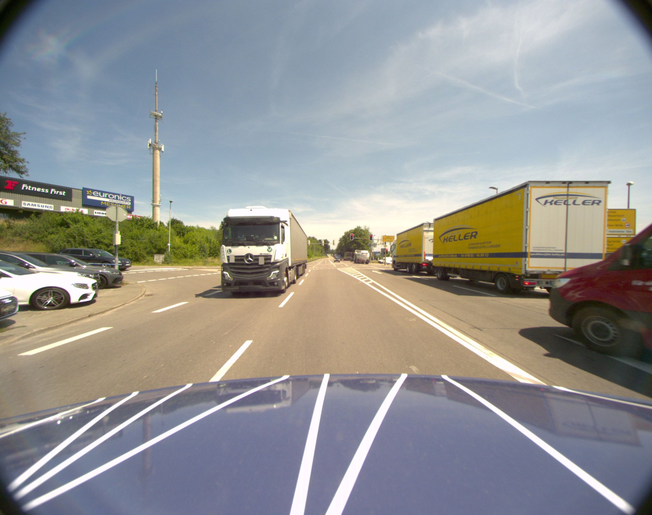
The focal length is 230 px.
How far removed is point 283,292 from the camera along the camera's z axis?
998 cm

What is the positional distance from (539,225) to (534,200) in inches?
33.2

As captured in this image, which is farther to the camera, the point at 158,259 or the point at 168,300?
the point at 158,259

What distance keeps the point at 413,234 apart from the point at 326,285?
1005cm

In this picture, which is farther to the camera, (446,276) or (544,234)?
(446,276)

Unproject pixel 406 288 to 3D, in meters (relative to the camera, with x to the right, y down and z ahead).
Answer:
(3.97, 1.41, 11.48)

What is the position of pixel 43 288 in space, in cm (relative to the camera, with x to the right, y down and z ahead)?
(-862, 85, 695)

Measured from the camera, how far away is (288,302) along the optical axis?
867 cm

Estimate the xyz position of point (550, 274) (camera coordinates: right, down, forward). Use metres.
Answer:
(7.26, 0.48, 7.45)

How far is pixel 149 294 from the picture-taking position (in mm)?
11247

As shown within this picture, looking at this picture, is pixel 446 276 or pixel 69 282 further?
pixel 446 276

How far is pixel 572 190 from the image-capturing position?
7.34 m

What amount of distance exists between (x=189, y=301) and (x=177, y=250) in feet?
97.2

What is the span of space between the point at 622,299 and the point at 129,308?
12.2 metres

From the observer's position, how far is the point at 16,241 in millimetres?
24140

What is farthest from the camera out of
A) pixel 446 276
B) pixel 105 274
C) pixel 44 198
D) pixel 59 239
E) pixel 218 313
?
pixel 44 198

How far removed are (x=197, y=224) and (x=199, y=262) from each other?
20.5m

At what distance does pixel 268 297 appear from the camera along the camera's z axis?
32.4ft

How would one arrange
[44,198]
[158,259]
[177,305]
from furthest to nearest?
[44,198] → [158,259] → [177,305]

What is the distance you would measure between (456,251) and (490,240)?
276 cm

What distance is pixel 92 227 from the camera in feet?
88.0

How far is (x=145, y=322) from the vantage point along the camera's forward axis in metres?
6.40

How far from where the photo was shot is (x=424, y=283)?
1360 centimetres
